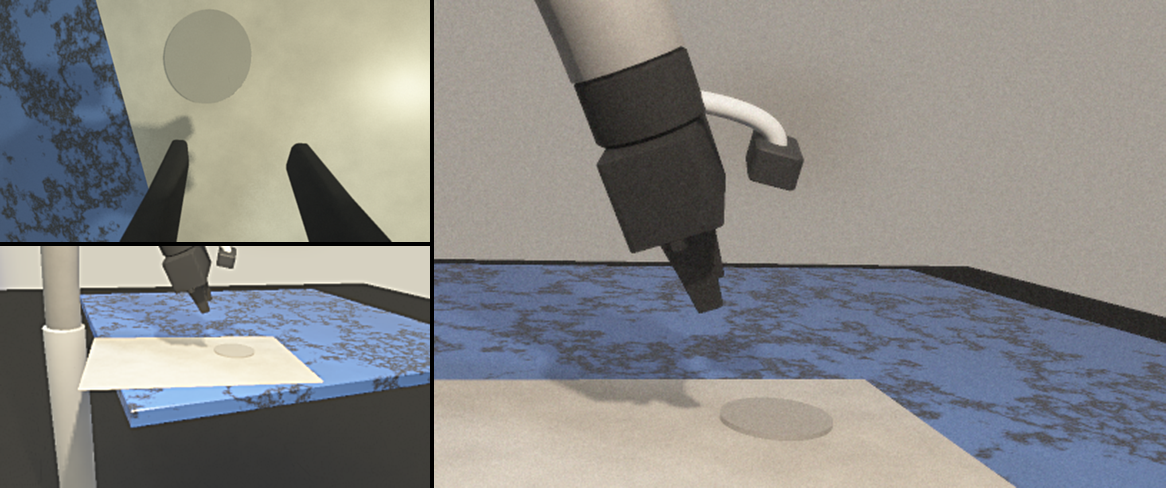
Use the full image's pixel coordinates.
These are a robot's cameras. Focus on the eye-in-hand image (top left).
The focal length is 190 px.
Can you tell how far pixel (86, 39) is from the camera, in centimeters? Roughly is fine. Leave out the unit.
22
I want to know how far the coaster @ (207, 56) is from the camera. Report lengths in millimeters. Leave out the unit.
183
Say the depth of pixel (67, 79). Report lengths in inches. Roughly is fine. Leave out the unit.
9
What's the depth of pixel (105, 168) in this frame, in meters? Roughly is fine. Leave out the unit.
0.24
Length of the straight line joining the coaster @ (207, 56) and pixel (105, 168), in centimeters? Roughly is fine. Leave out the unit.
19
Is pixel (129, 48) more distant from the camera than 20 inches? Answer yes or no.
no
